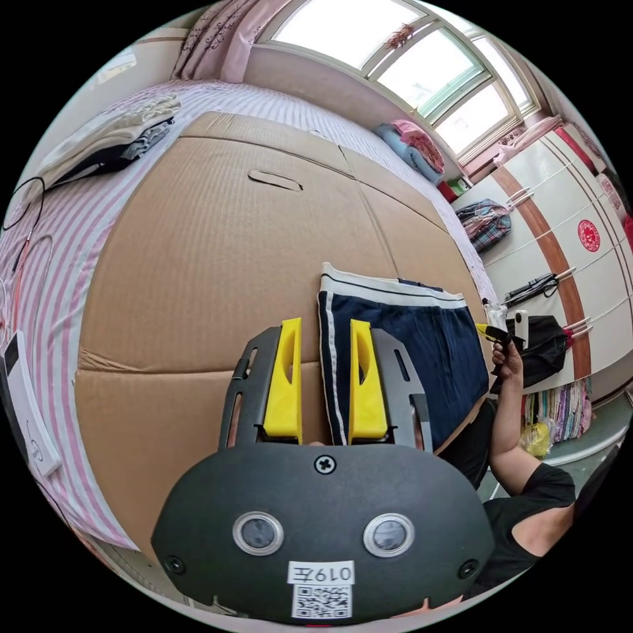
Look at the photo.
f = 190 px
sensor-to-spot at pixel (227, 262) distance: 29.4 centimeters.
sensor-to-spot at pixel (337, 414) distance: 27.1 centimeters.
sensor-to-spot at pixel (471, 391) distance: 52.8 centimeters.
sensor-to-spot at pixel (325, 197) distance: 50.3 centimeters.
sensor-to-spot at pixel (335, 169) distance: 61.9 centimeters.
